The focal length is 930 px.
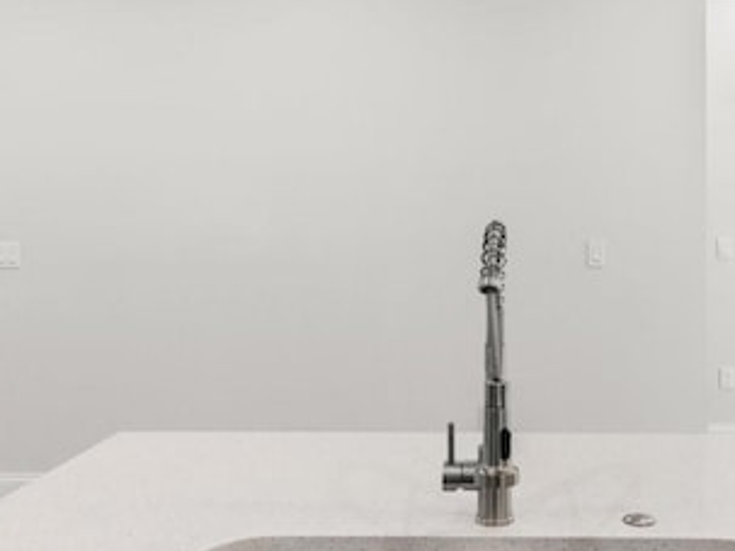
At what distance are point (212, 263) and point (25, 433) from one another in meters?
1.10

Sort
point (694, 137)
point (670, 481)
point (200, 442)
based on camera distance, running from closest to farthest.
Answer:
point (670, 481)
point (200, 442)
point (694, 137)

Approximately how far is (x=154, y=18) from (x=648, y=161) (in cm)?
220

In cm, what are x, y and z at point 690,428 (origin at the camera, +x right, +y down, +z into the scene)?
(137, 65, 384)

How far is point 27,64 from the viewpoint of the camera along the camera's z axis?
4.17m

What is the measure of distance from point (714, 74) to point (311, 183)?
2.37 metres

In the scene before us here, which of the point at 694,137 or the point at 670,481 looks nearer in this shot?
the point at 670,481

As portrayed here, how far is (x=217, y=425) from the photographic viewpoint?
4.16 metres

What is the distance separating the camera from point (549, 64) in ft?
12.6

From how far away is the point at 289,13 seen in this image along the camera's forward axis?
13.1 feet

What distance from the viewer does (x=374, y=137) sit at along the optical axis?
3.97 meters

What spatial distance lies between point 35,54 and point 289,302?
1524mm

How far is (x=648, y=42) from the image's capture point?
3777 mm

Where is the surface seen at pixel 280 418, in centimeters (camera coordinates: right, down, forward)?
(-36, 61, 409)

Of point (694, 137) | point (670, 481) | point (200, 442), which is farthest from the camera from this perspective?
point (694, 137)

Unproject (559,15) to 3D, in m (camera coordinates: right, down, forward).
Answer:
(0.81, -1.10, 3.83)

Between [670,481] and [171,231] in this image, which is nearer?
[670,481]

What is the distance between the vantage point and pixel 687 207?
379cm

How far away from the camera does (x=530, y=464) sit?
4.72 feet

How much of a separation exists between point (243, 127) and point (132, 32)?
63 cm

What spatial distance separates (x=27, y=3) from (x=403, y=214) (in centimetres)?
185

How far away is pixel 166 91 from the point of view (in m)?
4.09

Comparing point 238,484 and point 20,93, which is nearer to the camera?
point 238,484
